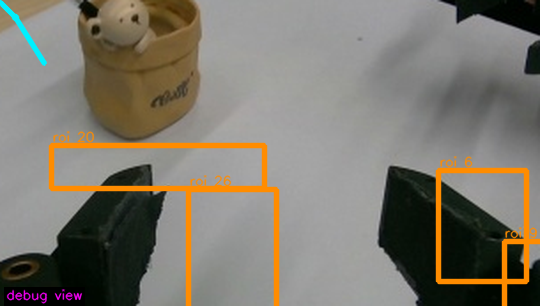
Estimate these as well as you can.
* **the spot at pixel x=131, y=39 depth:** 20.9 cm
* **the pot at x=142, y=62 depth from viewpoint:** 22.8 cm
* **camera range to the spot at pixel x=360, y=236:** 25.7 cm
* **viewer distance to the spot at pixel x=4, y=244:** 20.8 cm
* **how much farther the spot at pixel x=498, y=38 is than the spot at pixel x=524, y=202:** 15.1 cm
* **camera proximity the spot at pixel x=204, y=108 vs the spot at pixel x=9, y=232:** the spot at pixel x=9, y=232
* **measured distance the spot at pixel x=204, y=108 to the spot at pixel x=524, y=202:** 25.4 cm
